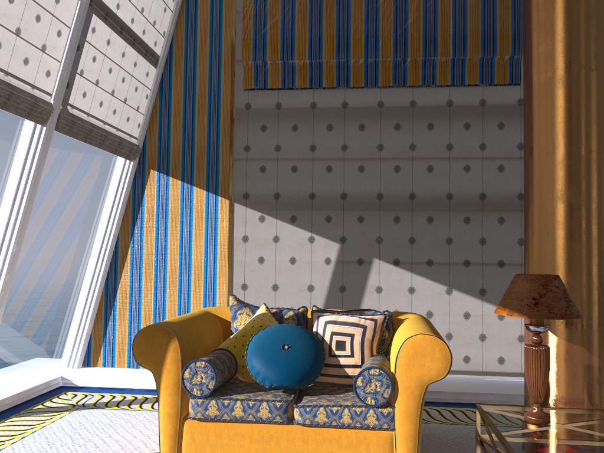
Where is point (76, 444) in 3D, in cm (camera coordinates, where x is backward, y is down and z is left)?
(-336, 136, 152)

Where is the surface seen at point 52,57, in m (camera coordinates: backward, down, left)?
(-3.69, -1.23, 1.84)

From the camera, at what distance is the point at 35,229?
26.1 m

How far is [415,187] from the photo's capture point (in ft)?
16.5

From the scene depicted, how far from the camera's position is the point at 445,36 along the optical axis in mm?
4922

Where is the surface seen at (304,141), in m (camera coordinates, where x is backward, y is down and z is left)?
(-5.17, -0.90, 0.09)

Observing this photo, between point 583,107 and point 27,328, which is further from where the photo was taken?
point 27,328

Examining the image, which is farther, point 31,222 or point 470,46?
point 31,222

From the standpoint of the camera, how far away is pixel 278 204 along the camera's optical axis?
17.0 ft

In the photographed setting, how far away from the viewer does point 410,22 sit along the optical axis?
4.96 metres

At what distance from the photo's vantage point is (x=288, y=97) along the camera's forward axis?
5204 millimetres

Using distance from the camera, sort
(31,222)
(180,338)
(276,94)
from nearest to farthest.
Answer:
(180,338) → (276,94) → (31,222)

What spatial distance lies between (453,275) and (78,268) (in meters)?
26.8

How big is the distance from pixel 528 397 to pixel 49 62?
3.95 m

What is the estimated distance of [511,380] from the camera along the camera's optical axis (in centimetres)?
492

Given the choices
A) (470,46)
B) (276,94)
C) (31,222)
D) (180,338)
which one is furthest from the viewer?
(31,222)

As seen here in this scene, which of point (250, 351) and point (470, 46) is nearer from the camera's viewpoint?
point (250, 351)

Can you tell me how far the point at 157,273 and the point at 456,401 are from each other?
3056 millimetres

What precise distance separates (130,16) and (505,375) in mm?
4705

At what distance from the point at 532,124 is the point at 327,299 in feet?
8.31

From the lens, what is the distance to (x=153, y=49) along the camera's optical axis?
16.6ft

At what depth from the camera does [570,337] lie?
3.12 meters

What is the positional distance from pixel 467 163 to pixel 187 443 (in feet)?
11.5
